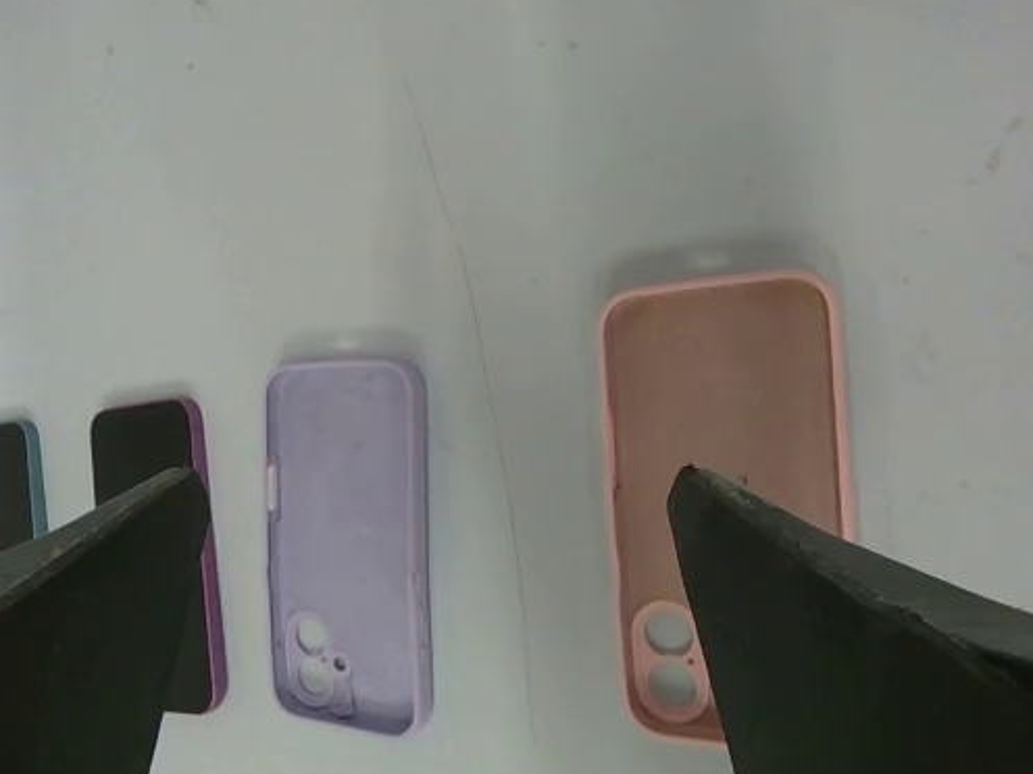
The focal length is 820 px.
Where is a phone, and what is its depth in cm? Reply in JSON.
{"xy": [144, 440], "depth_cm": 39.3}
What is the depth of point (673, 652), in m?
0.274
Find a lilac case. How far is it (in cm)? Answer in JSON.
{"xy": [346, 421], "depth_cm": 33.9}
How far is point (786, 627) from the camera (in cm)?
10.2
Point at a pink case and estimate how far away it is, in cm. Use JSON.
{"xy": [721, 369], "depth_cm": 26.4}
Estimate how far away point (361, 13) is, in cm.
33.4
